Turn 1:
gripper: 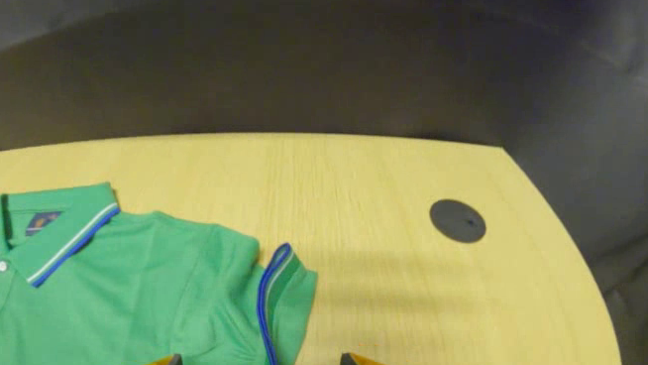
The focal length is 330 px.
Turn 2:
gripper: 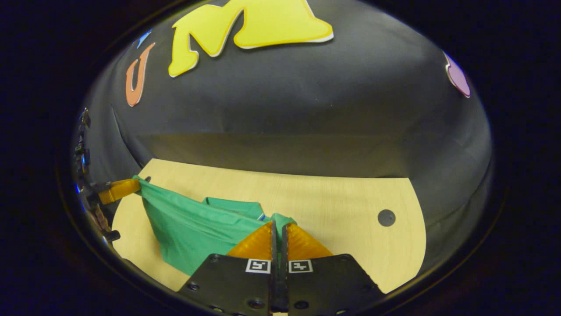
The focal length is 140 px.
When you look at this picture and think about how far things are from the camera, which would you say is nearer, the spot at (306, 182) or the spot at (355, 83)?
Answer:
the spot at (355, 83)
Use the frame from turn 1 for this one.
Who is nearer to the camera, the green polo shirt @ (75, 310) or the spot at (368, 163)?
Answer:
the green polo shirt @ (75, 310)
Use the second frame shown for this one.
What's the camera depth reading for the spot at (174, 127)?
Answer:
around 294 mm
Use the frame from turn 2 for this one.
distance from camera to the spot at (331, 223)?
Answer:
around 270 mm
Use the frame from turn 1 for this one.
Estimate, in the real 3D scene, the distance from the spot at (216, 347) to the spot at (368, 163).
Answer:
around 243 mm
